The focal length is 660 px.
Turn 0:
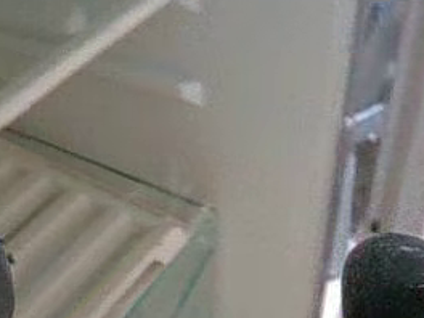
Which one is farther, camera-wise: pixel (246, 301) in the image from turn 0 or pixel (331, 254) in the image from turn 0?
pixel (246, 301) in the image from turn 0
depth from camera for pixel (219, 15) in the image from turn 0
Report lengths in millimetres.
373 millimetres
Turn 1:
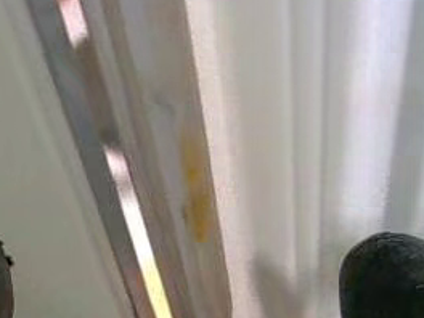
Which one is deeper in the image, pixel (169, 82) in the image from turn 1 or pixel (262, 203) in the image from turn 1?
pixel (262, 203) in the image from turn 1
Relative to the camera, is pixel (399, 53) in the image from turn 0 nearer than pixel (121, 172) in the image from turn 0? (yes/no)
yes
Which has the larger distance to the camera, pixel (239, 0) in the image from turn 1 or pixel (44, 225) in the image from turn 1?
pixel (44, 225) in the image from turn 1
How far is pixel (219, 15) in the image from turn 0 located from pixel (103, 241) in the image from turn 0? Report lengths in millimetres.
162 millimetres
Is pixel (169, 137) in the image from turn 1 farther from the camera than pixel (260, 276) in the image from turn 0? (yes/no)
no
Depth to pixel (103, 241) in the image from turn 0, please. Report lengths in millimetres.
429 millimetres
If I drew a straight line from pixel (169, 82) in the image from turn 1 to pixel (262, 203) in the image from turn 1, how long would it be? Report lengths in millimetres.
71 millimetres
